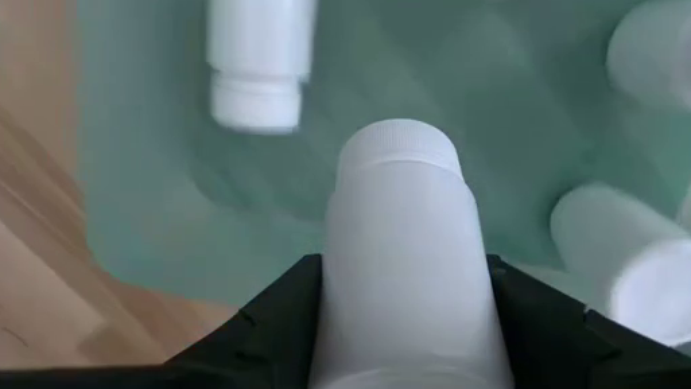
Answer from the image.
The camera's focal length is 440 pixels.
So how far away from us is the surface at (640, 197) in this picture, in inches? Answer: That's 7.5 inches.
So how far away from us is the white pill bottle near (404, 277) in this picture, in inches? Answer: That's 3.1 inches.
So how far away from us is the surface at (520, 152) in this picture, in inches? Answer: That's 7.5 inches.
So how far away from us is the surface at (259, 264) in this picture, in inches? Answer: That's 9.0 inches.
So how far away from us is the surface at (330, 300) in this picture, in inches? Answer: That's 3.3 inches.
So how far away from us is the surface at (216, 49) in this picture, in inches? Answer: That's 6.3 inches.
